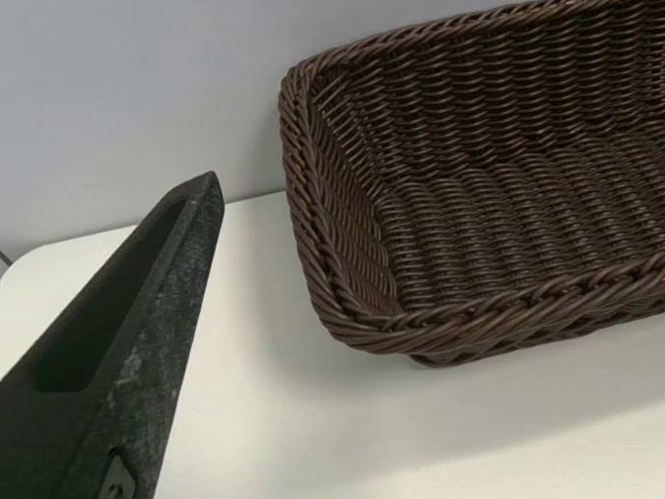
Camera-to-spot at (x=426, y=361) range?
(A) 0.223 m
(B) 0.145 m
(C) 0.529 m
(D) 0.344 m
(D)
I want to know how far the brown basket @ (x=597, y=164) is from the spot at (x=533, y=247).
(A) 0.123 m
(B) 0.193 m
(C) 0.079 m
(C)
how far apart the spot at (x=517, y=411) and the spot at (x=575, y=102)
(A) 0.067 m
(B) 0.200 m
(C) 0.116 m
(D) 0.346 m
(B)
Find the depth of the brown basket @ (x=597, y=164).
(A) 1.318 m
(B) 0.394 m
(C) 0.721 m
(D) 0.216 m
(B)
